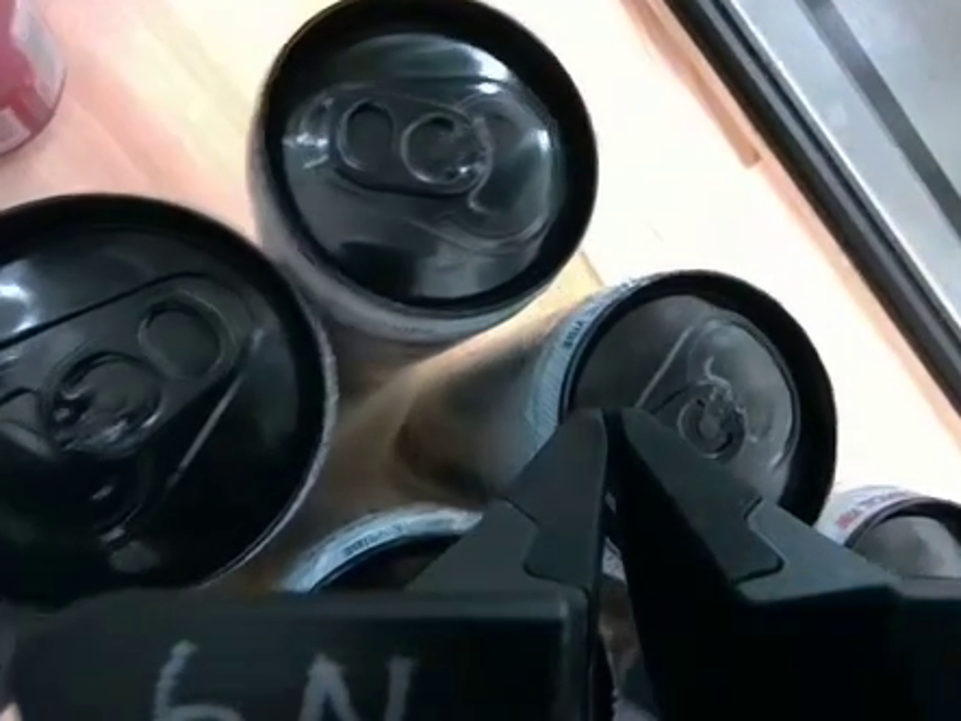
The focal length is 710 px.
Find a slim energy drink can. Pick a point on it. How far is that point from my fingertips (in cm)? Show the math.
Where the fingertips would meet: pixel (618, 448), depth ≈ 10.9 cm
Slim energy drink can: pixel (424, 146), depth ≈ 11.2 cm
Forward = object depth − fingertip depth = 11.2 − 10.9 = 0.3 cm
Right of the fingertips ≈ -3.0 cm
Down from the fingertips ≈ -4.7 cm
Straight-line distance = √(forward² + right² + down²) = √(0.3² + (-3.0)² + (-4.7)²) = 5.6 cm
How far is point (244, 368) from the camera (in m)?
0.10
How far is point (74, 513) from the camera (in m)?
0.09
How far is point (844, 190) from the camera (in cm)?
38.2
